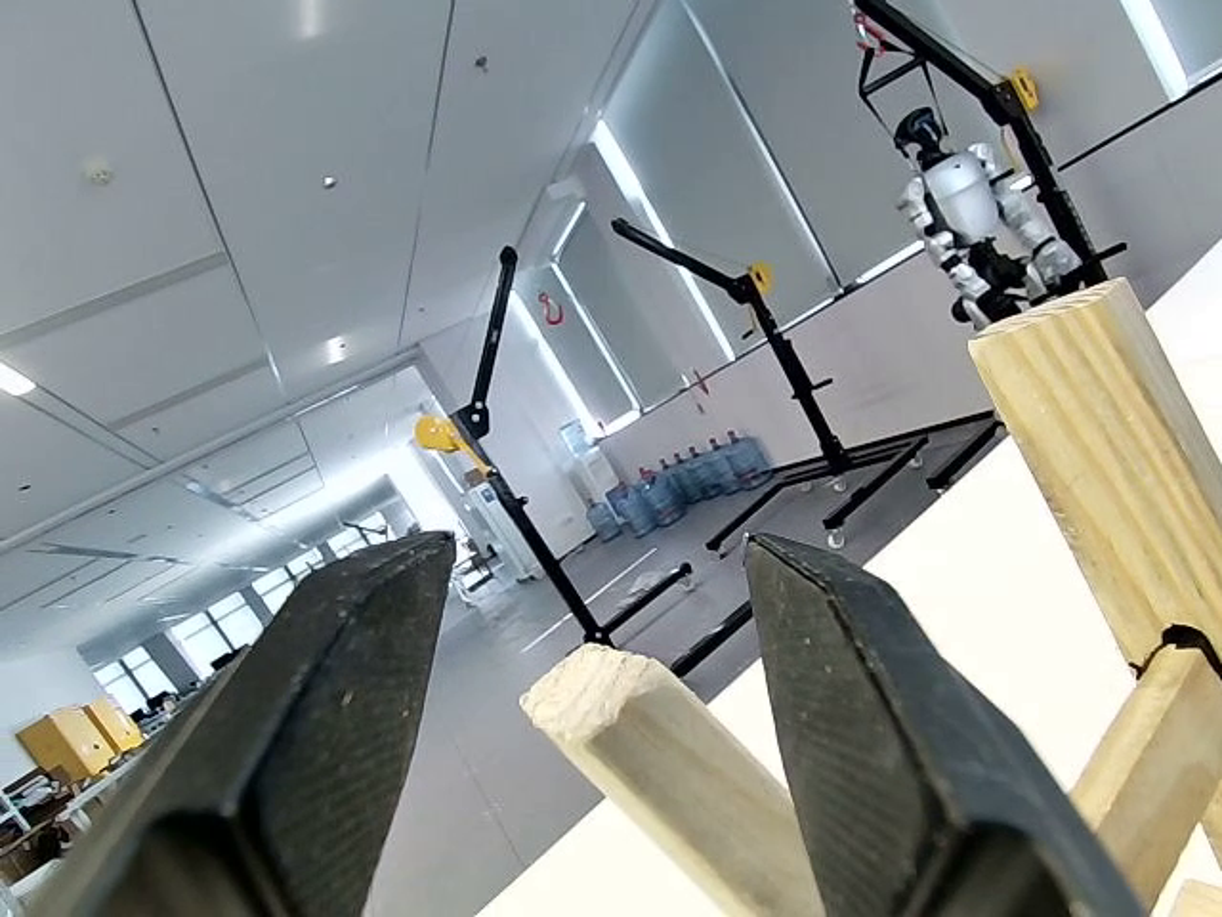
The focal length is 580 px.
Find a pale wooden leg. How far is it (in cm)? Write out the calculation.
Pixel: (613, 707)
Edge pixels: (648, 829), (736, 742)
Size in pixels = sqrt((736 - 648)^2 + (829 - 742)^2) = 124 px
True size ≈ 2.1 cm
Distance from the camera = focal length * true size / size in pixels = 580 * 2.1 / 124 = 9.8 cm
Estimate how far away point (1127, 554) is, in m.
0.184
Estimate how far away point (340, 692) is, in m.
0.062
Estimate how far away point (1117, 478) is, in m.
0.181
